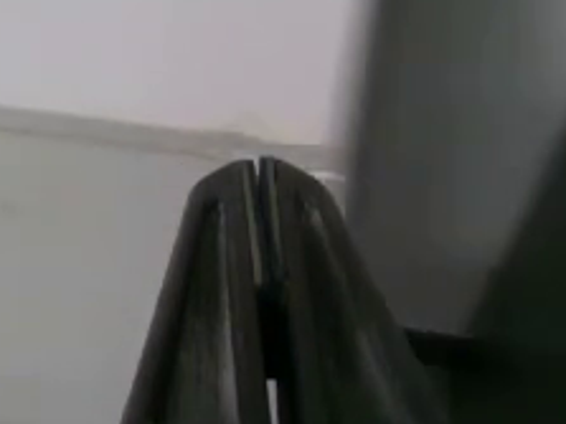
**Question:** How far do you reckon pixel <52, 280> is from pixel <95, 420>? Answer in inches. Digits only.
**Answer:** 8.6

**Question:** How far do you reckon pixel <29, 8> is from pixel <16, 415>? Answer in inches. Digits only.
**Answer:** 15.2

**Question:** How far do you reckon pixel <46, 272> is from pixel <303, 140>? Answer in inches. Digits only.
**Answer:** 6.1

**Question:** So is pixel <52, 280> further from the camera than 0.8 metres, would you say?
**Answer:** no

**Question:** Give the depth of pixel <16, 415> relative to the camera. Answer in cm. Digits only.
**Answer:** 57.3

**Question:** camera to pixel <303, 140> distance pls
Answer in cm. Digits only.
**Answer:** 24.2

